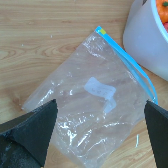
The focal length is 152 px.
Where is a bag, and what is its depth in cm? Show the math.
Pixel: (91, 101)
Edge pixels: (52, 143), (134, 60)
Apparent size = √((134 − 52)² + (143 − 60)²) = 117 px
True size ≈ 27.5 cm
Distance = focal length × true size ÷ apparent size = 152 × 27.5 ÷ 117 = 35.7 cm
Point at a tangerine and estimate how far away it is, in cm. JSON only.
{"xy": [165, 7], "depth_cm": 36.1}
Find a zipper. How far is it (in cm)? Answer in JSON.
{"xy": [127, 64], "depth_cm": 41.9}
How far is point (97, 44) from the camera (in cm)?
38.5
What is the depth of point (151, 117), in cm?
12.7
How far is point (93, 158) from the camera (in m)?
0.322
